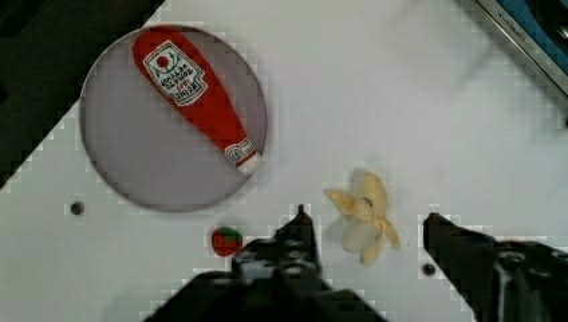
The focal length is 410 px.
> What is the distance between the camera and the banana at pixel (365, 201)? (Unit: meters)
roughly 0.554 meters
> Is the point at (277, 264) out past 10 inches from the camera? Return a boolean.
false
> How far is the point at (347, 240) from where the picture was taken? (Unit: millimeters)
roughly 561 millimeters
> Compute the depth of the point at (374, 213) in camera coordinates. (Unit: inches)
roughly 21.9 inches
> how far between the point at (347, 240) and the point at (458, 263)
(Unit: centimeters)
roughly 41.7 centimeters
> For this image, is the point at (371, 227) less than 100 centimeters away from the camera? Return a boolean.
true
